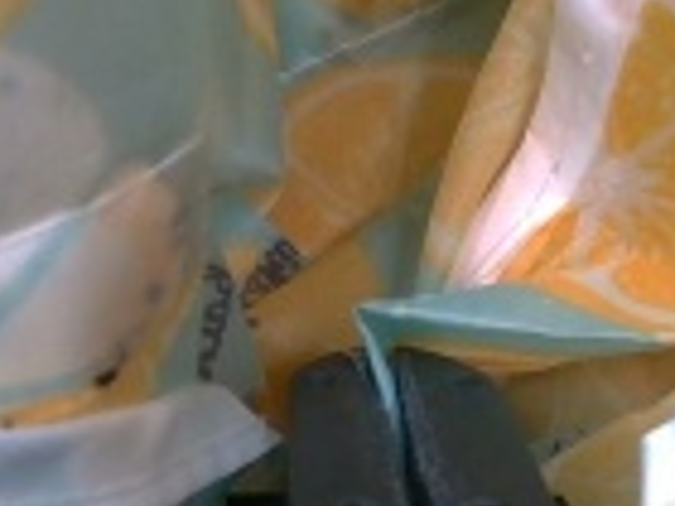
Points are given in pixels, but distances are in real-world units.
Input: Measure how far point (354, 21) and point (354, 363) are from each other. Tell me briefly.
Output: The 3D distance between point (354, 21) and point (354, 363) comes to 1.8 inches.
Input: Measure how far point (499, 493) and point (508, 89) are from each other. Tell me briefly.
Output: The 3D distance between point (499, 493) and point (508, 89) comes to 1.7 inches.
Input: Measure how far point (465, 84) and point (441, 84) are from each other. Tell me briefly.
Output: The 3D distance between point (465, 84) and point (441, 84) comes to 0.1 inches.
